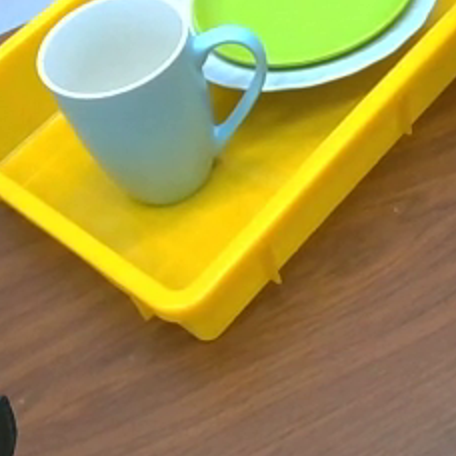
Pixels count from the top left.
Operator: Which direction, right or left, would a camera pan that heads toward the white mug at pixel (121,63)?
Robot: left
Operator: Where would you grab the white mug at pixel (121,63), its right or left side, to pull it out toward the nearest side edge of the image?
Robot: left
